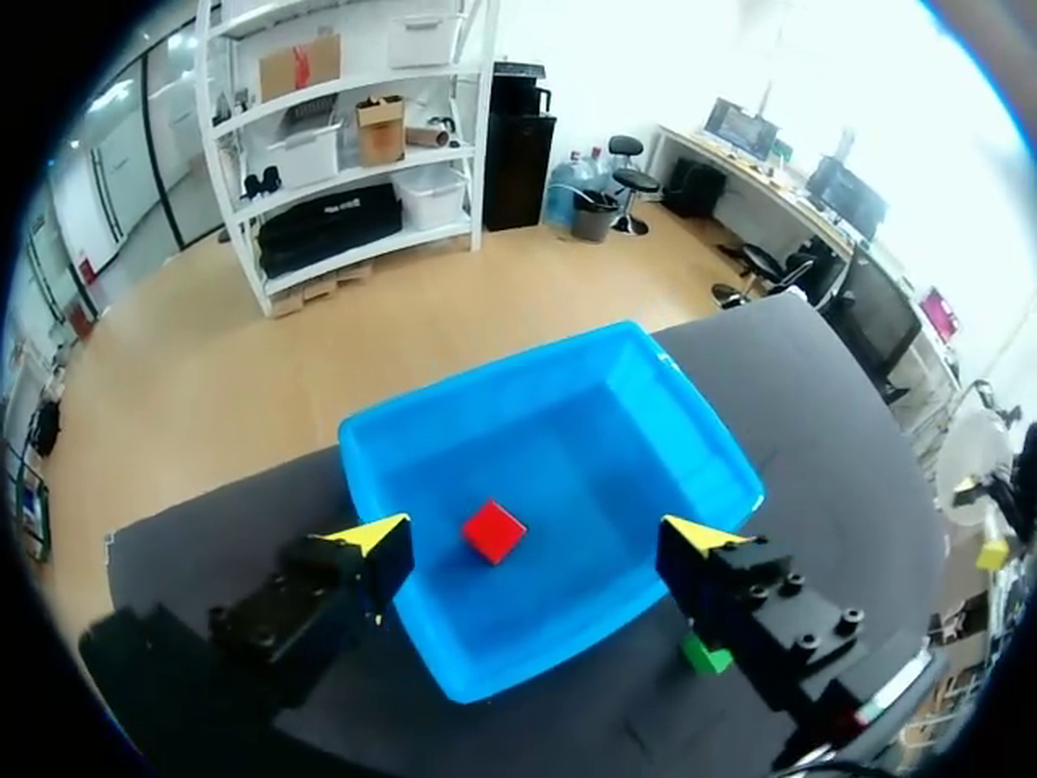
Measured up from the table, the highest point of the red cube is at 3.8 centimeters.
